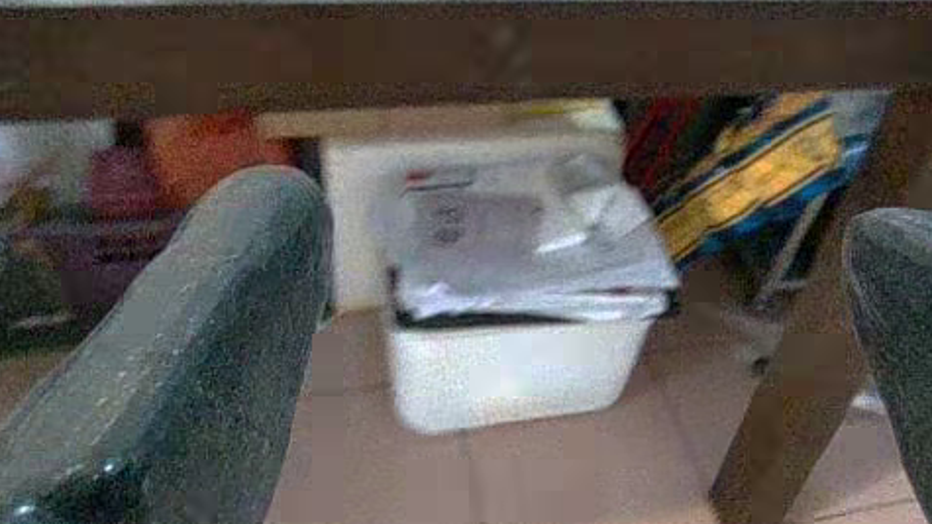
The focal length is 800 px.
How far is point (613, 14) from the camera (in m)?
0.391
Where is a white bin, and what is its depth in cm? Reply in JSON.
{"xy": [460, 377], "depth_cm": 89.6}
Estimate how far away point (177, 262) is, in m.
0.076
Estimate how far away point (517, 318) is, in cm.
83.4
